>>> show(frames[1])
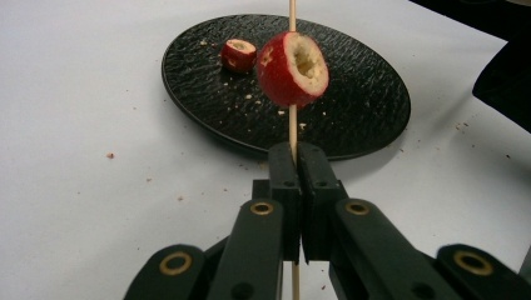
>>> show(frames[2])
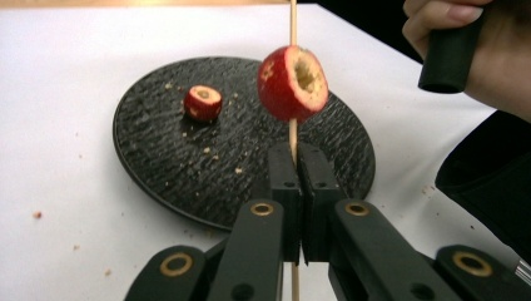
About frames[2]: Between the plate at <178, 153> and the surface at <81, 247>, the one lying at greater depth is the plate at <178, 153>.
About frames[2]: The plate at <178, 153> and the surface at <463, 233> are 233 millimetres apart.
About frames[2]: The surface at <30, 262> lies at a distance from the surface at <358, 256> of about 166 millimetres.
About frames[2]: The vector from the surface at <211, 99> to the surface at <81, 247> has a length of 133 millimetres.
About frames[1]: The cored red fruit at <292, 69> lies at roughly 90 millimetres from the camera.
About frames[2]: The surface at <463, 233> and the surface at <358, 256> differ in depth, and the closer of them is the surface at <358, 256>.
